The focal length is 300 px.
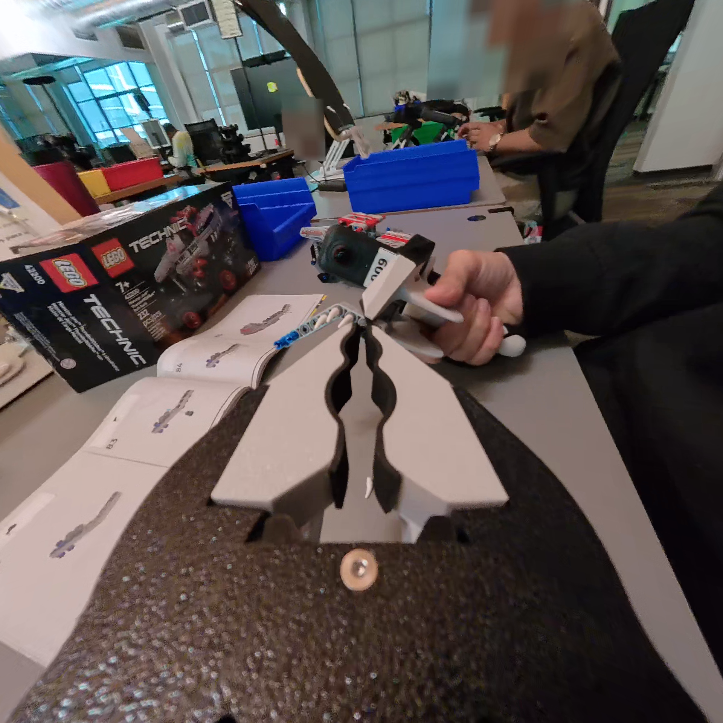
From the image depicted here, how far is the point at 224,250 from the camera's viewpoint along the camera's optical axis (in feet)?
1.49

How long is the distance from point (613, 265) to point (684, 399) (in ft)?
0.40

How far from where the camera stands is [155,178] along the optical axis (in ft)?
6.18

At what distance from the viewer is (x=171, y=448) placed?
0.24 metres

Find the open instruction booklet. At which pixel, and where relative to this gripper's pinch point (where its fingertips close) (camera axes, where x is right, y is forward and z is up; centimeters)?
(234, 352), offset (-13.5, 17.1, -0.5)

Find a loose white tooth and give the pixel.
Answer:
[368,489]

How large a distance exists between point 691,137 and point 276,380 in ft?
14.46

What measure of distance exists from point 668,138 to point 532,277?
4138 mm

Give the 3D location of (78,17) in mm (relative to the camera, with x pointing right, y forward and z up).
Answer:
(-4308, 4624, 5250)

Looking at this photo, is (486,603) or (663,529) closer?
(486,603)

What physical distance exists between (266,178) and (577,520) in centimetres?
392.8

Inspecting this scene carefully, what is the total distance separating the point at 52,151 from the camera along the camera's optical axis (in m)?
0.47

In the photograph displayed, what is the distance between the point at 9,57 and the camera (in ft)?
14.07

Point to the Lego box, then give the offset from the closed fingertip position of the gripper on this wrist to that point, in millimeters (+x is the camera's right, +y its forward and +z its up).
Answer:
(117,281), offset (-246, 154, 66)

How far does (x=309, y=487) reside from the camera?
0.07 metres

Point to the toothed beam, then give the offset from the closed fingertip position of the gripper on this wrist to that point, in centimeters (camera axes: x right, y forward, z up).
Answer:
(330, 318), offset (-1.6, 0.6, 0.8)

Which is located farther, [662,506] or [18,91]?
[18,91]

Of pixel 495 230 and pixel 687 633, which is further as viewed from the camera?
pixel 495 230

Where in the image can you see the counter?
(548, 411)

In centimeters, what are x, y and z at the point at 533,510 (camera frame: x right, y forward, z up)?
(3.5, 6.3, -3.1)

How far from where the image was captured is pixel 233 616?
45 millimetres

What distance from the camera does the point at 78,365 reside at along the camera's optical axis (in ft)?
1.05
